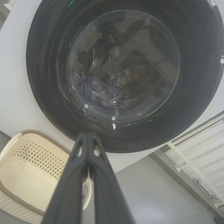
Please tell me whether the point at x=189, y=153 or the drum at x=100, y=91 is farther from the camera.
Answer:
The point at x=189, y=153.
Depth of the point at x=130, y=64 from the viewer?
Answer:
43.9 cm.
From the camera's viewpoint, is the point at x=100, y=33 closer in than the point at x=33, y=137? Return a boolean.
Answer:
True
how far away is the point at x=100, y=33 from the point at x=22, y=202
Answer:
45.8 cm.
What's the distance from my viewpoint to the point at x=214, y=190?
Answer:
203.2 cm.
